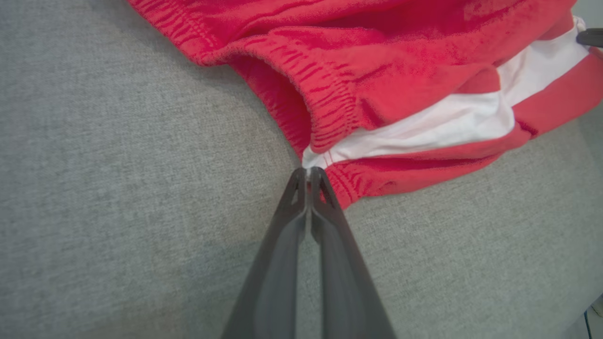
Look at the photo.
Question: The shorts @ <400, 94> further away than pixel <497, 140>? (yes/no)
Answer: No.

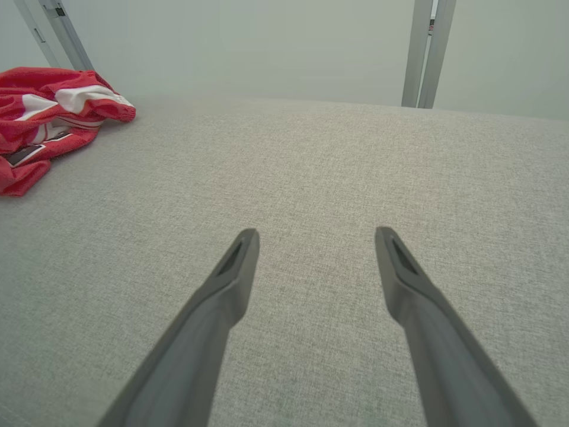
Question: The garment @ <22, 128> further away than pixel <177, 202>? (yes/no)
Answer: Yes.

